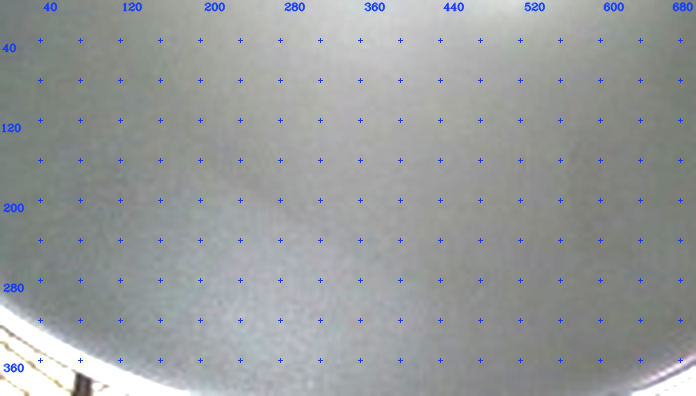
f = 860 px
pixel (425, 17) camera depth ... 13.2 centimetres
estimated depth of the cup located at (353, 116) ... 12.3 centimetres
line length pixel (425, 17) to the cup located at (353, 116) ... 2.1 centimetres
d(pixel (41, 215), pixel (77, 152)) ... 0.8 centimetres
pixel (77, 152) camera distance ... 9.7 centimetres
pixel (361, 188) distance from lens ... 11.9 centimetres
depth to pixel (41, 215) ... 9.3 centimetres
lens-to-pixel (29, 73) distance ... 9.2 centimetres
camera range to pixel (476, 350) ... 10.4 centimetres
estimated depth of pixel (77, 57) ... 9.7 centimetres
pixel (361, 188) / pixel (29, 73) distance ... 4.4 centimetres
